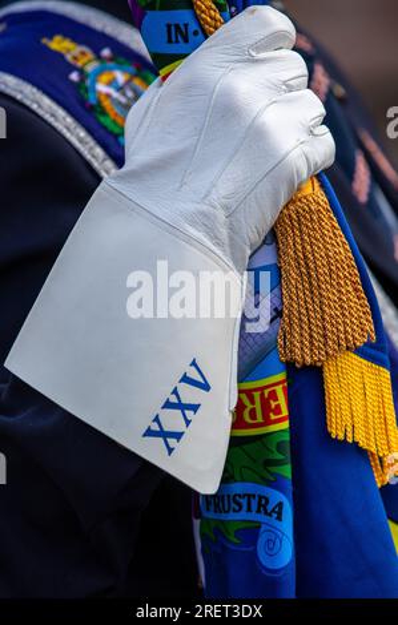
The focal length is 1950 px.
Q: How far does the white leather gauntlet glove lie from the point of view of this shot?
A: I'd estimate 1.19 metres.
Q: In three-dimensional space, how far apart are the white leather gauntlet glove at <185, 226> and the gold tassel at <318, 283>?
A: Around 0.10 metres.
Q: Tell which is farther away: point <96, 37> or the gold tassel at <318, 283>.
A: Point <96, 37> sits farther back.
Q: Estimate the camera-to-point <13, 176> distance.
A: 1.32 metres from the camera.
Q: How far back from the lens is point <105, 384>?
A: Depth: 1.18 metres.
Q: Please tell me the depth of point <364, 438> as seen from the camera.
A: 1.23 metres, roughly.
